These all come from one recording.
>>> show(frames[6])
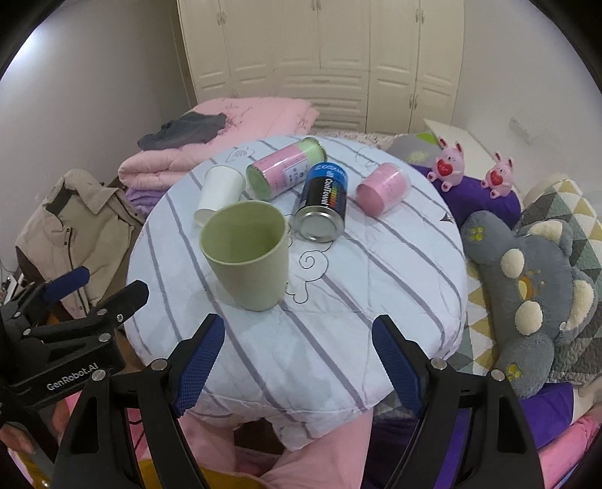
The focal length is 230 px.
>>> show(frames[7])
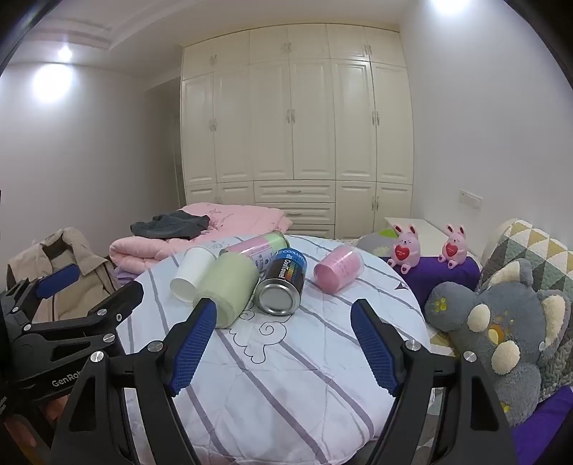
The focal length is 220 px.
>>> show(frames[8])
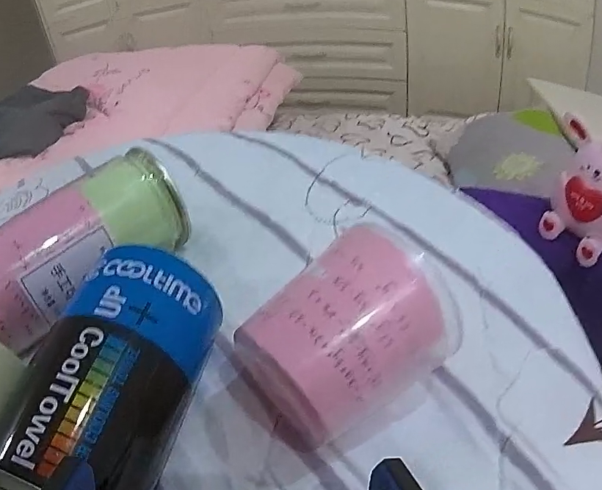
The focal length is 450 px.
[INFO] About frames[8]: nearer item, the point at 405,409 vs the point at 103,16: the point at 405,409
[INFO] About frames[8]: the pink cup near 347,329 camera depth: 150 mm
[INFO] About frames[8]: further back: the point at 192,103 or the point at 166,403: the point at 192,103
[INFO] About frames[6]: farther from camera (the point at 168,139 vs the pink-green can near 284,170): the point at 168,139
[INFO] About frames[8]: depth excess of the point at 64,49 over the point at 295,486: 1708 mm
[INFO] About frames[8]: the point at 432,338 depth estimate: 157 mm
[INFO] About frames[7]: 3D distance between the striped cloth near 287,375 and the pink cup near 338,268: 189 mm
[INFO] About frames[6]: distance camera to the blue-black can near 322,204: 266 mm
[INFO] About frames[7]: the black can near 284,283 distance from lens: 288 mm
